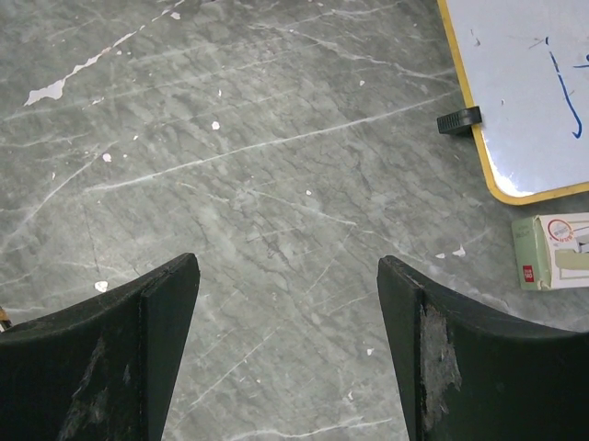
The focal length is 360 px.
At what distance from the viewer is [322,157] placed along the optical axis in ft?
0.993

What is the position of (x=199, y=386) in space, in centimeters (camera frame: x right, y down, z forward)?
(-7.8, 12.9, 27.5)

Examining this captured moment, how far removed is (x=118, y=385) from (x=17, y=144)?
316mm

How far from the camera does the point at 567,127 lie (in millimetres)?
250

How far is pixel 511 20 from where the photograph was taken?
269mm

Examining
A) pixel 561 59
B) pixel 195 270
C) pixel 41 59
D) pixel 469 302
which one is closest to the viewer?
pixel 469 302

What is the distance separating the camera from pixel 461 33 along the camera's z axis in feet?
0.939

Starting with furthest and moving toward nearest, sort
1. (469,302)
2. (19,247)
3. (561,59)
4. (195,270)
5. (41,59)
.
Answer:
(41,59), (19,247), (561,59), (195,270), (469,302)

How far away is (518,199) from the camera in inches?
10.39

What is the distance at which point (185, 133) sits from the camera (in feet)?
1.002

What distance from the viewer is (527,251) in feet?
0.890

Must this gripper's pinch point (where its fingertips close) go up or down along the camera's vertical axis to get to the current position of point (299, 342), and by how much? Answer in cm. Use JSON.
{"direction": "down", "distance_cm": 8.0}

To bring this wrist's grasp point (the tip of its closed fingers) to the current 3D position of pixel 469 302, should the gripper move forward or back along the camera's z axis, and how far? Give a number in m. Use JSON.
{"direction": "back", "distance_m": 0.055}

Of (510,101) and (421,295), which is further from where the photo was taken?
(510,101)

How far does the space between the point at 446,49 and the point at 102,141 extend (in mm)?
310

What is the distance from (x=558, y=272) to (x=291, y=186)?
0.205 metres

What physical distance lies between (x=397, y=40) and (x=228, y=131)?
170 millimetres

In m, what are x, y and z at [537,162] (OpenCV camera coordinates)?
(0.171, -0.040, 0.258)

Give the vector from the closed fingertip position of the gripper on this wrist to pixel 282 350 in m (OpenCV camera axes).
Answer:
(-0.012, 0.086, 0.129)

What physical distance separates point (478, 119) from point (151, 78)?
0.271 meters

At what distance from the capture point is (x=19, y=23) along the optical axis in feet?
1.054

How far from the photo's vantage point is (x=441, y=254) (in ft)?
0.953

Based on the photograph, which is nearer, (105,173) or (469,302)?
(469,302)

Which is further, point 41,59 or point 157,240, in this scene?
point 41,59

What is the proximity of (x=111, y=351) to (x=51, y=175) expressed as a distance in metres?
0.286

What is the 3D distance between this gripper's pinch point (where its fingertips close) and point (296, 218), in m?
0.146

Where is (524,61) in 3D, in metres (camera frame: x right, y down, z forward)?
(0.164, -0.116, 0.264)
